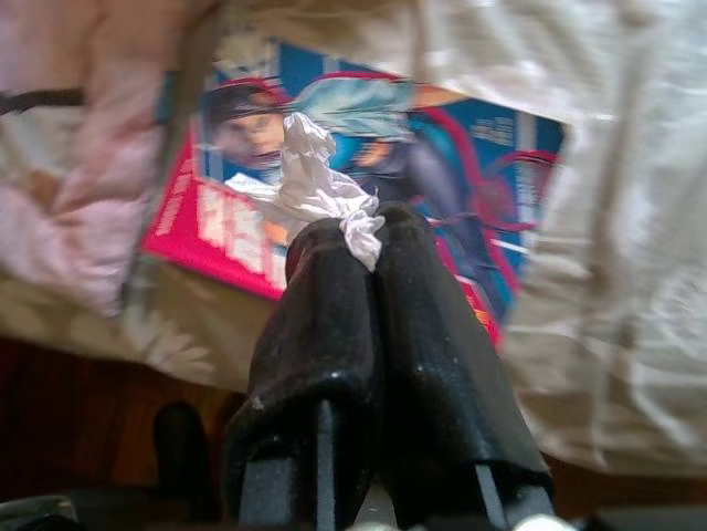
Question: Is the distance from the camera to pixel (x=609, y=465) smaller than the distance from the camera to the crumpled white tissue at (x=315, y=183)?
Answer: No

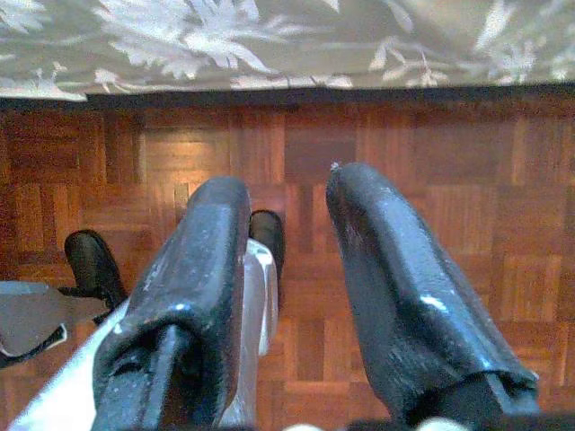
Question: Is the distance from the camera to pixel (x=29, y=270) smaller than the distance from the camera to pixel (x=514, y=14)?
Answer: No

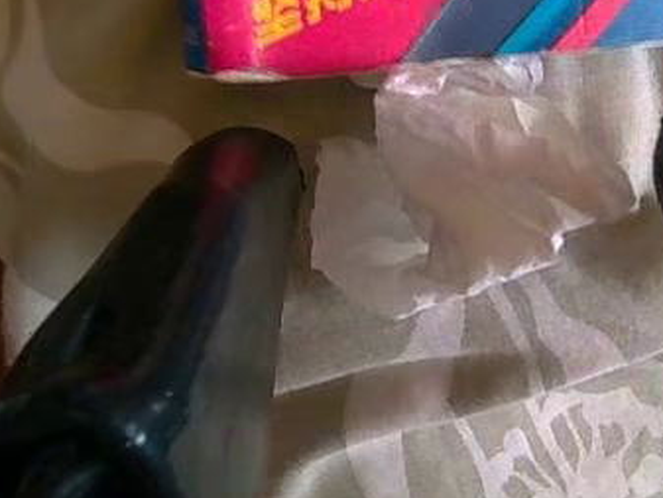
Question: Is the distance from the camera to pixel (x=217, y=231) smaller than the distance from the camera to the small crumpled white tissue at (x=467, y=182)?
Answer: Yes

